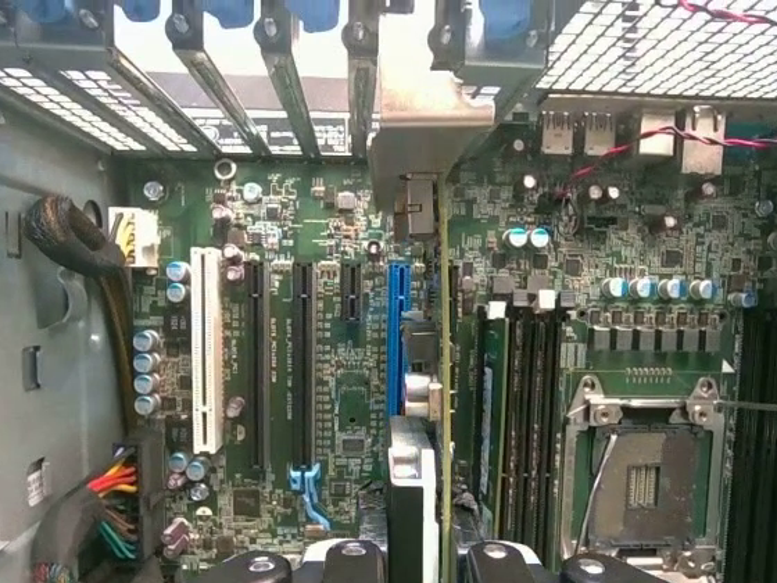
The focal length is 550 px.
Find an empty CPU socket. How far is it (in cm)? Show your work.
Pixel: (647, 486)
Opposite edges: (649, 428), (649, 546)
Size in the image = 546 - 428 = 118 px
True size ≈ 5.6 cm
Distance = focal length * true size / size in the image = 550 * 5.6 / 118 = 26.1 cm
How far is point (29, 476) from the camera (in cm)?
17.9
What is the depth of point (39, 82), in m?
0.146
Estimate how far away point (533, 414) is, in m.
0.246
